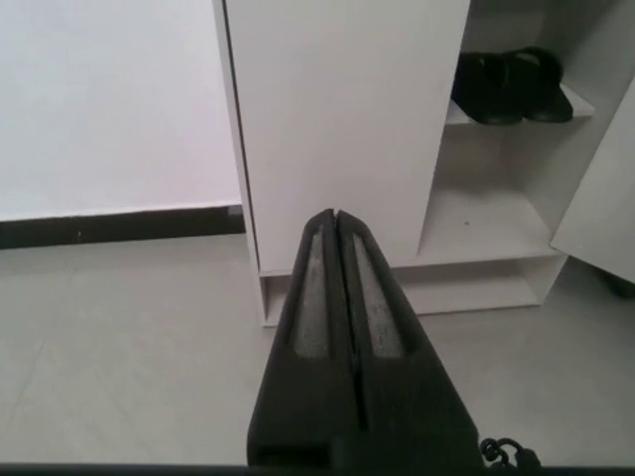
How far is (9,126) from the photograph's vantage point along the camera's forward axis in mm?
665

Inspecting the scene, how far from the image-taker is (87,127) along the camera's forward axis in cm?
68.2

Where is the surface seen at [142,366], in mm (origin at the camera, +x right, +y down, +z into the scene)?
(-260, 191, 624)

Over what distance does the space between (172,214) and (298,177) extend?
38.7 cm

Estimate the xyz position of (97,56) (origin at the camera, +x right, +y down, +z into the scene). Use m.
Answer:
(-0.323, -0.266, 0.620)

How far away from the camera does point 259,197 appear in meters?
0.513

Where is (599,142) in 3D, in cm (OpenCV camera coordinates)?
(33.1, -11.3, 52.2)

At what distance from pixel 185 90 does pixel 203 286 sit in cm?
32.2

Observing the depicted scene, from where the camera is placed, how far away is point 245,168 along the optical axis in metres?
0.488

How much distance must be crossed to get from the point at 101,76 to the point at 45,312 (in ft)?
1.284

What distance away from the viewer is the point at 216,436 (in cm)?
55.3

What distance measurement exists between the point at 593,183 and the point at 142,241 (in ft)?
2.410

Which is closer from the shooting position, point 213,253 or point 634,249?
point 634,249

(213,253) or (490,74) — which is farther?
(213,253)

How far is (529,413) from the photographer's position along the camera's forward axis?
59.3 cm

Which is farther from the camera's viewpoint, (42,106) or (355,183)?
(42,106)

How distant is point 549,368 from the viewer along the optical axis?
2.112 ft

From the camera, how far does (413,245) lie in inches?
23.39

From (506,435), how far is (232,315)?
1.402ft

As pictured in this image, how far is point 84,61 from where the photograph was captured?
623mm

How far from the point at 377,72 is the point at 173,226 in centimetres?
52.3

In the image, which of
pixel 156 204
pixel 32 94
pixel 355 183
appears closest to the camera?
pixel 355 183

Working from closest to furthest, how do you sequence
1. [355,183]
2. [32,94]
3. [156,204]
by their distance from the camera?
1. [355,183]
2. [32,94]
3. [156,204]
